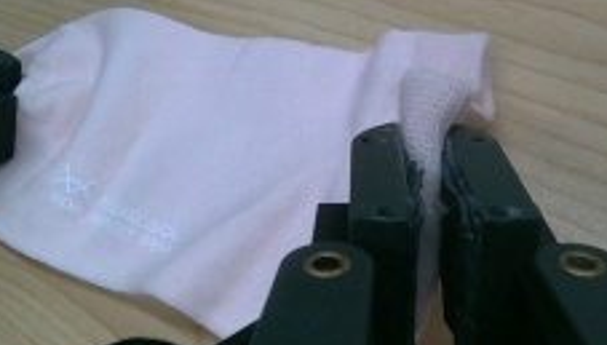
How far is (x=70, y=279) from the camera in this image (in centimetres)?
15.7

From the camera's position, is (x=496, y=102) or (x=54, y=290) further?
(x=54, y=290)

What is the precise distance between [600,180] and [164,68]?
0.413 feet

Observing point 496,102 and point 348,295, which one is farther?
point 496,102

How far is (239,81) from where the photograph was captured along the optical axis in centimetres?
16.8

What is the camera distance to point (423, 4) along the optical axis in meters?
0.163

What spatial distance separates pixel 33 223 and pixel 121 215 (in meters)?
0.032

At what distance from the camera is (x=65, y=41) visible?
199 millimetres

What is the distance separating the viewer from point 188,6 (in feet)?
0.659

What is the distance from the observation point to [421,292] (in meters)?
0.091

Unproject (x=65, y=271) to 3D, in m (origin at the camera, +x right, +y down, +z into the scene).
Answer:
(-0.060, 0.025, 0.157)

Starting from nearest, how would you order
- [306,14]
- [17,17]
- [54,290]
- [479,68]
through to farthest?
[479,68] → [54,290] → [306,14] → [17,17]

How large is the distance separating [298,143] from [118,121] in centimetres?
6.1

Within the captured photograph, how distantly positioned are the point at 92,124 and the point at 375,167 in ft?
0.370

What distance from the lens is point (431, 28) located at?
157mm

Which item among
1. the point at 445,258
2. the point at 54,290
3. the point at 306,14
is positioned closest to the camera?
the point at 445,258

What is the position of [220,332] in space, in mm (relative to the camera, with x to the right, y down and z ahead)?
(-15, 30, 113)

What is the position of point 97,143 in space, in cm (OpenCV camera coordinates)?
(-5.8, -0.9, 17.2)

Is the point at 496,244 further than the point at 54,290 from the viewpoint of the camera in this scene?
No

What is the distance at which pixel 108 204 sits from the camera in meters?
0.158

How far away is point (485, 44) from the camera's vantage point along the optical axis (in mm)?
140

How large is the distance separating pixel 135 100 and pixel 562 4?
0.405 feet

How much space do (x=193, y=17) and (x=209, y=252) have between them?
10.0 cm
